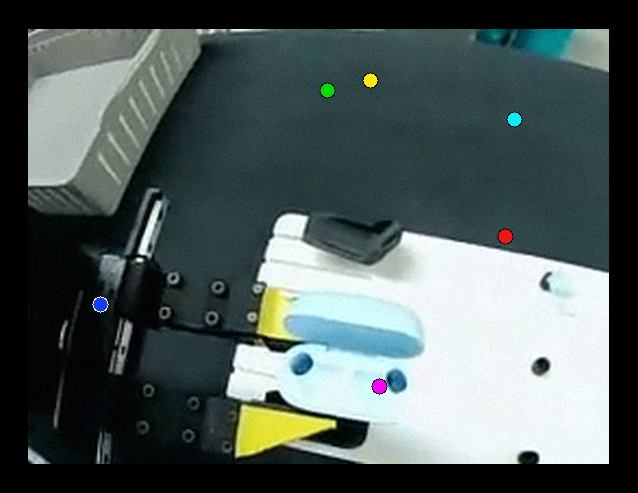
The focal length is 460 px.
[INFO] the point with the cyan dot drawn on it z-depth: 364 mm
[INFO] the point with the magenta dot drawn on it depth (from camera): 150 mm
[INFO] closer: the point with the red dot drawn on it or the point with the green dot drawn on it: The point with the red dot drawn on it
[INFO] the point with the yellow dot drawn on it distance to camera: 412 mm
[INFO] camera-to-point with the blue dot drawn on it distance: 171 mm
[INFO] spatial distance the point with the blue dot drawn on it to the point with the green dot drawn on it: 307 mm
